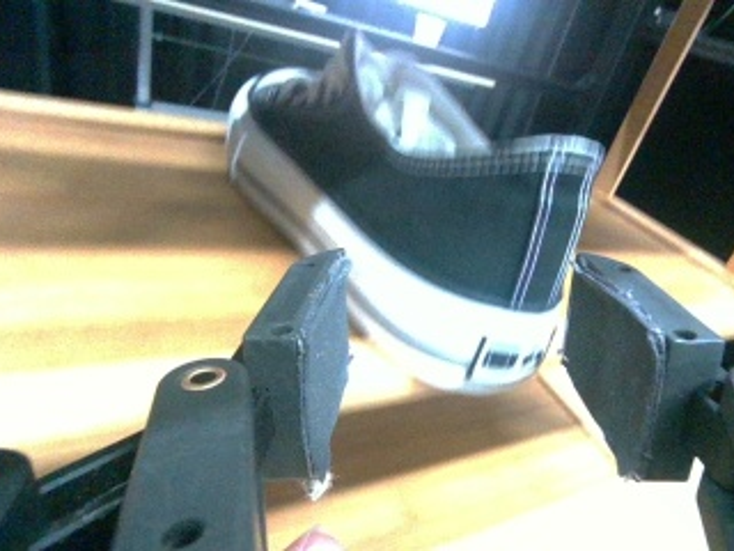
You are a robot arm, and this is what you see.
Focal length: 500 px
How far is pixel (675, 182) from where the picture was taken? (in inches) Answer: 49.0 inches.
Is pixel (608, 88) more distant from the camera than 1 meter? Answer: Yes.
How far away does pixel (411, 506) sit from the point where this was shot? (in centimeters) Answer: 33.3 centimeters.
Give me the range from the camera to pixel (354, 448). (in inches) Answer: 14.3 inches.
